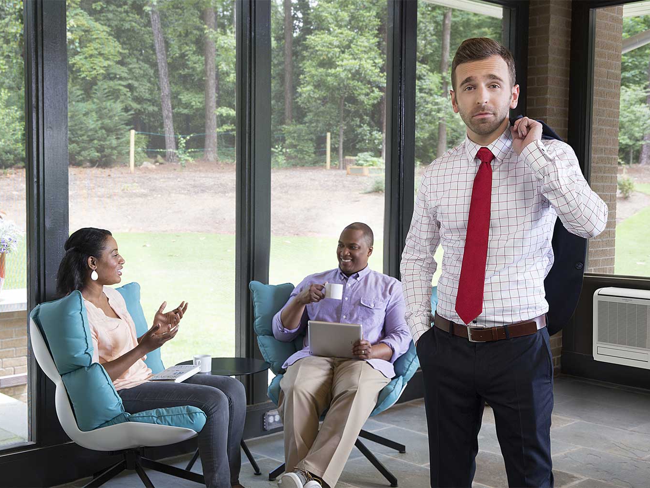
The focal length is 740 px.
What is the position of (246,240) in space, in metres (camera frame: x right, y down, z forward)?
(-0.46, -0.02, 4.32)

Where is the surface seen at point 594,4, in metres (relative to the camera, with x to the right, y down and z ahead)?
(2.13, -1.89, 5.86)

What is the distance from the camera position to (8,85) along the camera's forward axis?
345cm

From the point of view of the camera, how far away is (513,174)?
2.10 meters

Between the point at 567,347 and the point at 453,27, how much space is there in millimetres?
2729

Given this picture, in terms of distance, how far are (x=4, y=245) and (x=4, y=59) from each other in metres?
0.86

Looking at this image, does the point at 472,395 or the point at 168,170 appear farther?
the point at 168,170

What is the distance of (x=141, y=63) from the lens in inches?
153

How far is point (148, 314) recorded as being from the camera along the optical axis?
399 cm

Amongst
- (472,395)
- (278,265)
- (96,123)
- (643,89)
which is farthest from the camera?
(643,89)

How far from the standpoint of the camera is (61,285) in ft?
10.9

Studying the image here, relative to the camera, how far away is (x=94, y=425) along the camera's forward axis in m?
3.08

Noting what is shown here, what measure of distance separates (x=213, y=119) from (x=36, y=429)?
187 centimetres

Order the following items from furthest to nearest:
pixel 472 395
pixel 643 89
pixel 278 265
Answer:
pixel 643 89 > pixel 278 265 > pixel 472 395

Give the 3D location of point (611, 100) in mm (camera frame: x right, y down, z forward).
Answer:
(2258, -1131, 5843)

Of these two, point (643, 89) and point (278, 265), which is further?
point (643, 89)

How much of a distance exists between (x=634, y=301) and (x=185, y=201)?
3.33 metres

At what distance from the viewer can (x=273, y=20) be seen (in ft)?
14.3

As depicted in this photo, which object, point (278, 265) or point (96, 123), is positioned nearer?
point (96, 123)

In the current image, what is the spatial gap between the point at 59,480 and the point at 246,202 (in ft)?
5.79

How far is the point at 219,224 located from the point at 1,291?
122 centimetres

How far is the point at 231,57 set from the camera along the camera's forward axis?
423 centimetres

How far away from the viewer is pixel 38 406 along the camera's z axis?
3.57 meters
